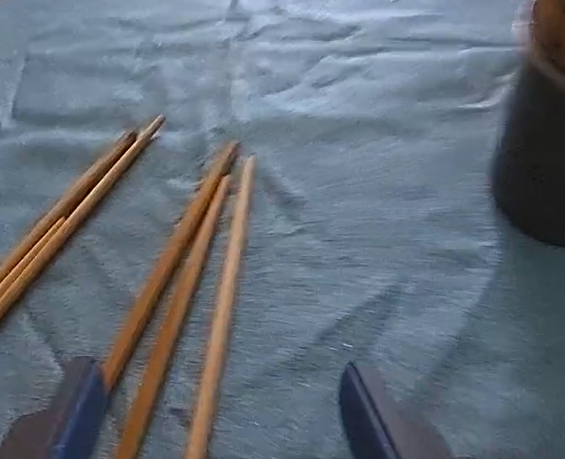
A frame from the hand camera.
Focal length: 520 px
I'm trying to tell which is farther from the camera, the point at (273,338) or the point at (305,139). -> point at (305,139)
What's the distance from my viewpoint to the point at (147,113) (m)? A rough figure will do. -> 0.32
I want to know how far the point at (381,216) is from the camera. I need it in m. A rough figure will do. -> 0.26
